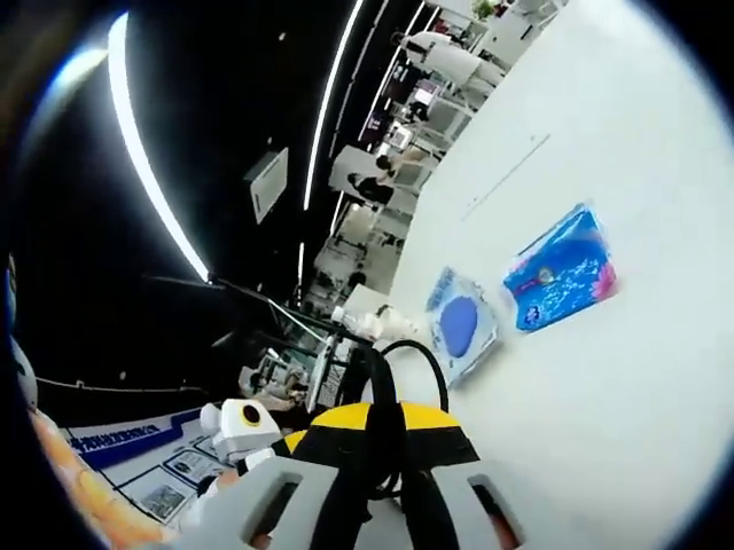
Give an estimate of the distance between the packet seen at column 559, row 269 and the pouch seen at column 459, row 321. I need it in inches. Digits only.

7.0

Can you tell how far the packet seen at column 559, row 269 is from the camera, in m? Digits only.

0.194

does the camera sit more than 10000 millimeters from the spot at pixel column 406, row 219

Nope

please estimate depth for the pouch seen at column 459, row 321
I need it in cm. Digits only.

34.5

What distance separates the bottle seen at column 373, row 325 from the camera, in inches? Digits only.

20.3

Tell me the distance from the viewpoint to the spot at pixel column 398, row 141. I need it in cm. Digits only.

323.4

